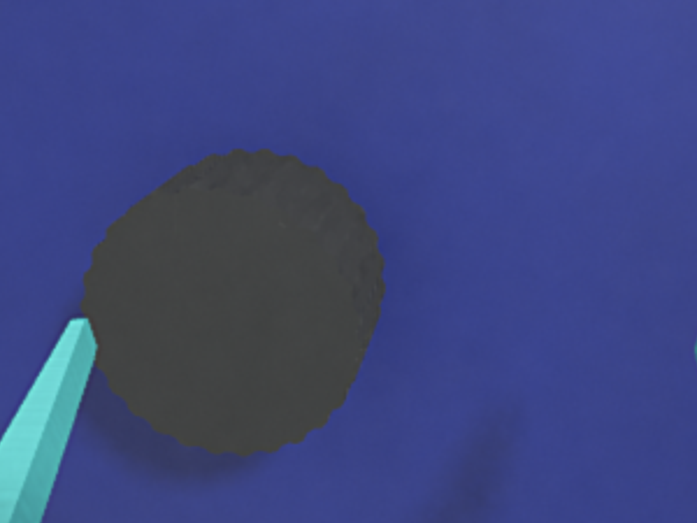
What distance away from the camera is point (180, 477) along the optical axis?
228mm

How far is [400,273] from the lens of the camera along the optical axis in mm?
194

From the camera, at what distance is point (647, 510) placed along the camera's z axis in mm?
204

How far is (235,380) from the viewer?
0.589 feet

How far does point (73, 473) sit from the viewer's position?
0.23 meters

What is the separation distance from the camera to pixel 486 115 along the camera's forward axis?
0.17 metres

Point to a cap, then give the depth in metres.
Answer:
[235, 301], 0.172 metres

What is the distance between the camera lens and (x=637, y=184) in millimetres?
174
